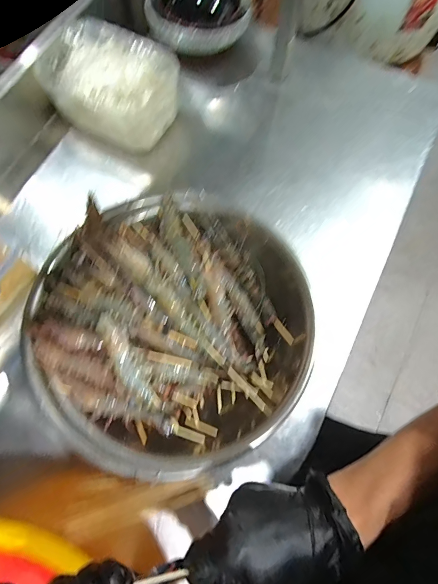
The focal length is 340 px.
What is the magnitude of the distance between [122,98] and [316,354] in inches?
20.72

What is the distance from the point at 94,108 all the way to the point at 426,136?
595 mm

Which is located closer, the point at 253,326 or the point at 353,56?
the point at 253,326

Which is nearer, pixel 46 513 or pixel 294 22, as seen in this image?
pixel 46 513

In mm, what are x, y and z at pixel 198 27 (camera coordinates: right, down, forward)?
(-39, -500, 649)

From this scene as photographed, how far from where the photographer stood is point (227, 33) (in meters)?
0.64

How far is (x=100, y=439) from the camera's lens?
399 mm

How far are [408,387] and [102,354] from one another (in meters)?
1.26

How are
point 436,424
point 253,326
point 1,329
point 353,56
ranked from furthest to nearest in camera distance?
point 353,56 → point 1,329 → point 253,326 → point 436,424

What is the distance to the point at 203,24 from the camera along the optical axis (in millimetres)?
652

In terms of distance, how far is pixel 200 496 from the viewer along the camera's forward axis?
0.45 m

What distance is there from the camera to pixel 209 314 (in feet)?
1.41

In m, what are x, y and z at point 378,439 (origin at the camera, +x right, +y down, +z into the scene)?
(0.289, 0.267, 0.623)

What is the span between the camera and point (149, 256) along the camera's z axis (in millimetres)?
447

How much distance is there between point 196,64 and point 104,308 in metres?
0.58

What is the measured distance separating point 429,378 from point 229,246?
1.23 m

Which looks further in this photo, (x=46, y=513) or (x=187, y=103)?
(x=187, y=103)

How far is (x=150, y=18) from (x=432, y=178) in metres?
1.46

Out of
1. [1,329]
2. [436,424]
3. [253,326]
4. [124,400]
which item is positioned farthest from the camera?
[1,329]

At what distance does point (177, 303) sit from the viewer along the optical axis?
1.369ft

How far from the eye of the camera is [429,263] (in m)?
1.57

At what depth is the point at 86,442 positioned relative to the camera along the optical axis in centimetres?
39.5

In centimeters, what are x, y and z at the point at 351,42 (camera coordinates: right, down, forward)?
(27.4, -51.3, 70.7)
